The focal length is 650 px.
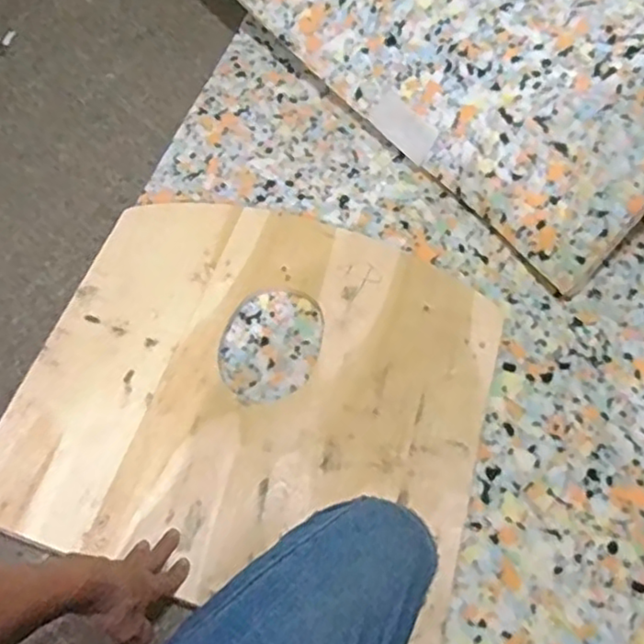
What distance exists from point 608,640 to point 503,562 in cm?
12.5

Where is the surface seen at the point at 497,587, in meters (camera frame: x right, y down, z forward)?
(0.194, 0.293, 0.759)

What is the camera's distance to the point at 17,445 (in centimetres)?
79.9

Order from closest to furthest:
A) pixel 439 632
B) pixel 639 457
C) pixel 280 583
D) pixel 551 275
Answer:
1. pixel 280 583
2. pixel 439 632
3. pixel 639 457
4. pixel 551 275

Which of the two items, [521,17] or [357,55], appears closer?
[521,17]

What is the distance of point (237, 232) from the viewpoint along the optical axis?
96.3 cm

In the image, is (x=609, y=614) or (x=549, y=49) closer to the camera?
(x=609, y=614)

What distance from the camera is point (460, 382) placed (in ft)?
2.800

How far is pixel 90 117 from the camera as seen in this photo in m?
1.135

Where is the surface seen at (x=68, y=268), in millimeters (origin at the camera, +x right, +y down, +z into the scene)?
(-392, -83, 988)

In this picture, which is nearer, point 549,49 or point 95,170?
point 549,49

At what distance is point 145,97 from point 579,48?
744 millimetres

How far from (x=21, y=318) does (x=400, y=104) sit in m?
0.670

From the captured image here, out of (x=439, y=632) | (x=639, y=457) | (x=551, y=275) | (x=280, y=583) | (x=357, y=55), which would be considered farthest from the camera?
(x=357, y=55)

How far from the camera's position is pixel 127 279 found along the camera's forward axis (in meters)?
0.925

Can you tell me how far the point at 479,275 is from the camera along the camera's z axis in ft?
3.106

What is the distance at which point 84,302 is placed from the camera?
0.899 m

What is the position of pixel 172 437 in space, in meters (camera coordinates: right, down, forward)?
(-0.185, 0.142, 0.812)

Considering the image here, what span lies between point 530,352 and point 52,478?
2.065 feet

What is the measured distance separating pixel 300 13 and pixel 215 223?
0.423 metres

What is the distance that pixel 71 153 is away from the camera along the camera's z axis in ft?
3.626

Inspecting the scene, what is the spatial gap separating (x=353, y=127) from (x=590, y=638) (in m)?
0.787

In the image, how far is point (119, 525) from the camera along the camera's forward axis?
764mm
